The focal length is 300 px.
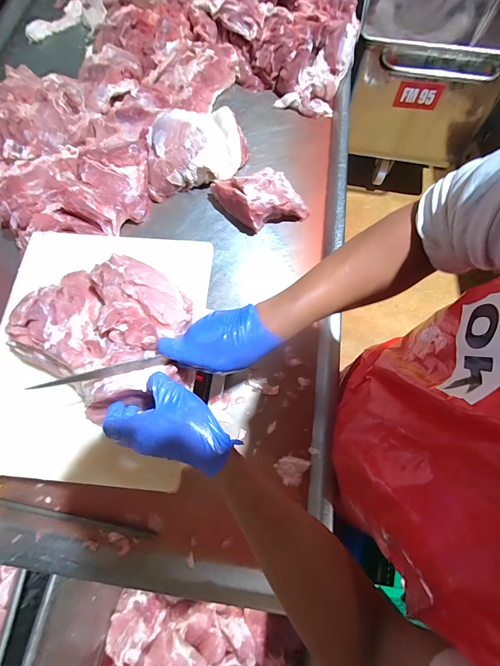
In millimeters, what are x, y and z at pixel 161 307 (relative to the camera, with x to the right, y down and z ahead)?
(-117, -34, 391)

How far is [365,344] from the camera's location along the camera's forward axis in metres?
1.51

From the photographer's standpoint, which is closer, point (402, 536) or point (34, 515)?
point (402, 536)

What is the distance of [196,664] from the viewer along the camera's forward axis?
0.88 metres

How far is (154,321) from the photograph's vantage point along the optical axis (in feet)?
1.27

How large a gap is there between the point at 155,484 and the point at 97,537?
0.25 m

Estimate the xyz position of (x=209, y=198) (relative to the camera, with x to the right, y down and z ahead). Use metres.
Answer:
(-0.102, -0.339, 0.750)

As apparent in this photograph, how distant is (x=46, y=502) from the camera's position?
20.93 inches

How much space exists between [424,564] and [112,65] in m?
1.10

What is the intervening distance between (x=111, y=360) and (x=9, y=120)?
780mm

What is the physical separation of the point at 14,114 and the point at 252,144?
0.59 m

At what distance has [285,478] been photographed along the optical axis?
0.54 m

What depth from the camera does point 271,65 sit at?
2.708 ft

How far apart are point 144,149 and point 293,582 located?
84.8cm

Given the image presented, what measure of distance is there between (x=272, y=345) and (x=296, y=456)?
1.012 ft

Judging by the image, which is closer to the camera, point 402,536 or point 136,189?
point 402,536

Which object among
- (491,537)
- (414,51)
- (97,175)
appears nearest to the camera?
(491,537)

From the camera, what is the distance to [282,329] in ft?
1.10

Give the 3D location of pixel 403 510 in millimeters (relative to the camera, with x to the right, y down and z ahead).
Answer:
(125, 144, 242)

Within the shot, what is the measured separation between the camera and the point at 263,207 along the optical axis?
2.184ft

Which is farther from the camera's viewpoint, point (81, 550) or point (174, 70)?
point (174, 70)

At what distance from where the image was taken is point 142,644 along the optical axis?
0.91 metres

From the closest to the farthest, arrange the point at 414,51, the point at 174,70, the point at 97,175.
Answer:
the point at 97,175
the point at 174,70
the point at 414,51
